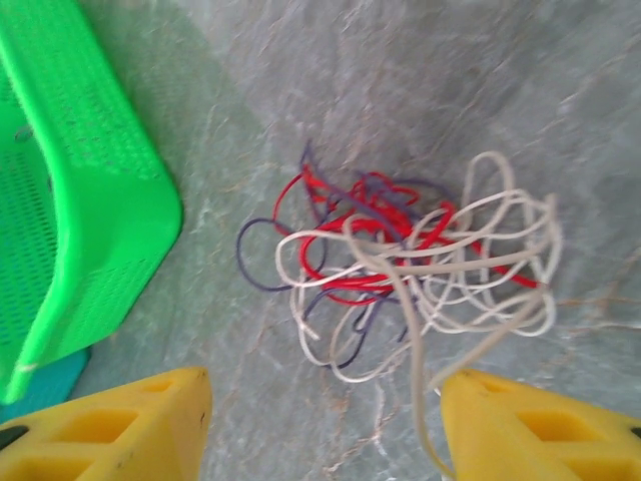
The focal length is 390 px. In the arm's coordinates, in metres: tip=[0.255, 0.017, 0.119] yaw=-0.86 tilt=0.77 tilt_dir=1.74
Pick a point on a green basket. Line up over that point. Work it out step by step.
Green basket: pixel (80, 180)
Spot straight below the gripper: (477, 300)
Gap right in the picture ≈ -0.186 m
Gap up in the picture ≈ 0.056 m
Picture right, in the arm's axes = (cos(yaw), sin(yaw)) = (cos(-0.86), sin(-0.86)) = (0.652, -0.758)
Picture up, in the arm's axes = (-sin(yaw), cos(yaw)) = (0.758, 0.652)
Move = gap right × picture right + gap up × picture up = -0.186 × (0.652, -0.758) + 0.056 × (0.758, 0.652) = (-0.079, 0.177) m
New position = tip + move = (0.255, 0.017) + (-0.079, 0.177) = (0.176, 0.194) m
Length of the move = √((-0.079)² + 0.177²) = 0.194 m
Lined up to begin with (within 0.02 m)? 0.194 ≥ 0.02, so no
